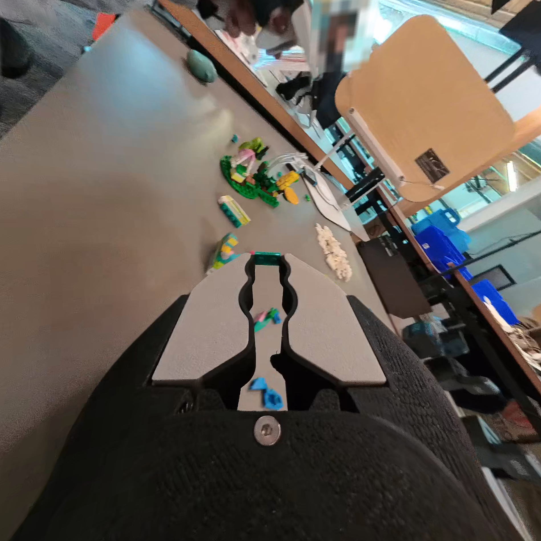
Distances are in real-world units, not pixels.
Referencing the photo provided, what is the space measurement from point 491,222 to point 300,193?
4.058m

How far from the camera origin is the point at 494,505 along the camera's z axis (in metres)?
0.043

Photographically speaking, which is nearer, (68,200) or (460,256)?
(68,200)

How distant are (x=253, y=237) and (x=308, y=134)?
1.912ft

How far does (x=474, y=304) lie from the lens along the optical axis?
1395 mm

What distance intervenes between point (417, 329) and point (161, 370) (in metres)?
0.538

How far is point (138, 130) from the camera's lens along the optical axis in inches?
9.31

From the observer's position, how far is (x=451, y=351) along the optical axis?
1.467 ft

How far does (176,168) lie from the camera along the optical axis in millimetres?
249

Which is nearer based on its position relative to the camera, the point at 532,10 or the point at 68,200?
the point at 68,200

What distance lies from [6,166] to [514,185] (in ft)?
17.117

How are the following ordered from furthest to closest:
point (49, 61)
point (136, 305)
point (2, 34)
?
1. point (49, 61)
2. point (2, 34)
3. point (136, 305)

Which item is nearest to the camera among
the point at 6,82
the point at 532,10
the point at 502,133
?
the point at 502,133

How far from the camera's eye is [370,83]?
0.515m

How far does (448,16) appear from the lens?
3698 mm

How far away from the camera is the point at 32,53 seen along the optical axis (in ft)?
3.652

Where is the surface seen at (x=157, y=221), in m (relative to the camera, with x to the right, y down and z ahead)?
(-0.096, -0.042, 0.194)

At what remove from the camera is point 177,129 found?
0.952ft

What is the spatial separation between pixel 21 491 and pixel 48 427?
0.066 feet

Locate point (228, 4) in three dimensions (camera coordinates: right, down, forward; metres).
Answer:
(-0.045, -0.284, 0.245)

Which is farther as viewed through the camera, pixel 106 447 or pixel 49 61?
pixel 49 61

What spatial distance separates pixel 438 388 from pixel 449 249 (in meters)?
2.037

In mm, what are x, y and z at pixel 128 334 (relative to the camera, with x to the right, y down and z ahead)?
(-85, 38, 137)
